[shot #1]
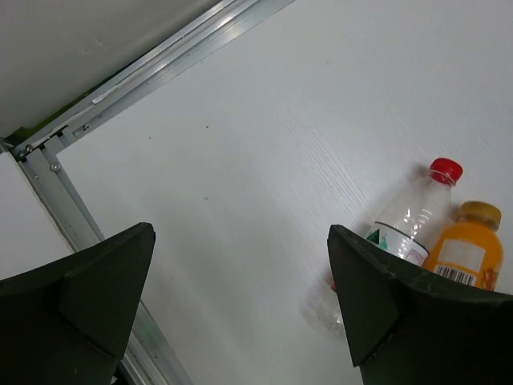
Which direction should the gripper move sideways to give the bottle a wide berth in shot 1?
left
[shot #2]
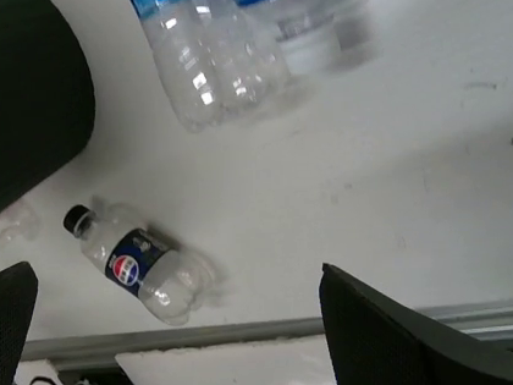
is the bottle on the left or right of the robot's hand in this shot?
left
